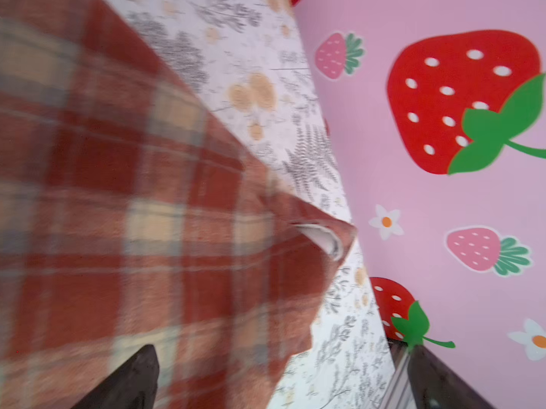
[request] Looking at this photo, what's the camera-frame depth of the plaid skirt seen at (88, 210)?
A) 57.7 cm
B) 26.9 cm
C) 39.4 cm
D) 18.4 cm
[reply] D) 18.4 cm
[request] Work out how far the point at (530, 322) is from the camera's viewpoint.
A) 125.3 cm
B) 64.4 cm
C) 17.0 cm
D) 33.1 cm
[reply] D) 33.1 cm
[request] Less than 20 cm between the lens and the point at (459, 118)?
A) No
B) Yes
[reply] A) No
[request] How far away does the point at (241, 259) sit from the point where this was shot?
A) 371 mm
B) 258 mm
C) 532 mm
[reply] B) 258 mm
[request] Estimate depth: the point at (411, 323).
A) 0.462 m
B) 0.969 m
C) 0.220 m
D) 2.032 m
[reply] A) 0.462 m
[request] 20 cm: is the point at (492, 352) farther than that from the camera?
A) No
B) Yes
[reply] B) Yes
